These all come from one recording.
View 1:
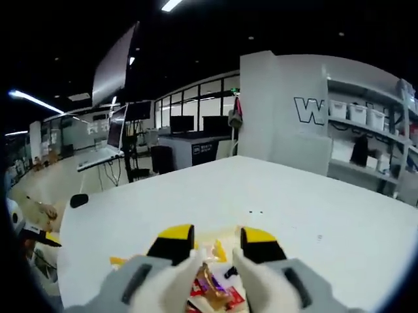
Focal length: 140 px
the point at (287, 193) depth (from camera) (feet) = 1.6
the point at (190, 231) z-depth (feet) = 0.3
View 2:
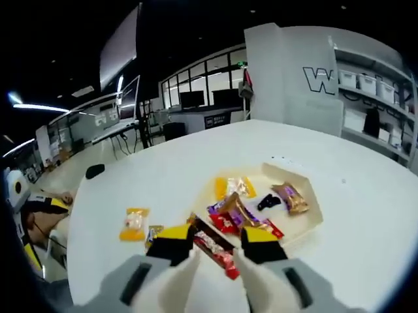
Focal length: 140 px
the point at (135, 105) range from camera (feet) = 1.7
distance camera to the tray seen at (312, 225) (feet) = 0.5
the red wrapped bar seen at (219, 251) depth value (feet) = 0.5
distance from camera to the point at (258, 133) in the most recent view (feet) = 2.1
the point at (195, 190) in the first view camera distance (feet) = 1.7
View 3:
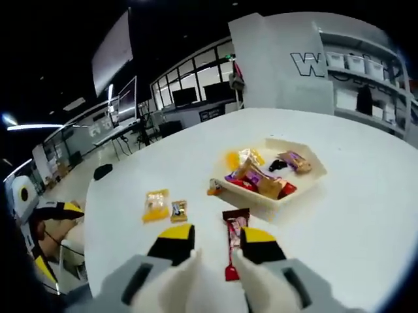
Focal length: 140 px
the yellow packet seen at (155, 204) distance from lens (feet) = 0.7
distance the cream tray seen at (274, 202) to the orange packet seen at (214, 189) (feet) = 0.4
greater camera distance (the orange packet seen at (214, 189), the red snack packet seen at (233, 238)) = orange packet
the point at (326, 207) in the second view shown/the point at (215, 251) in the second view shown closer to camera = point at (215, 251) in the second view shown
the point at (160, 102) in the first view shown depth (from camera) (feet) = 16.8
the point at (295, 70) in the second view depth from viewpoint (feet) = 5.4
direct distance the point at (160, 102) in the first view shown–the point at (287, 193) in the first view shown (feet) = 19.7
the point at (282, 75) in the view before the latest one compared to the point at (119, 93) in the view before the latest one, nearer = point at (282, 75) in the view before the latest one
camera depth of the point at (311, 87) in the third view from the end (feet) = 5.3
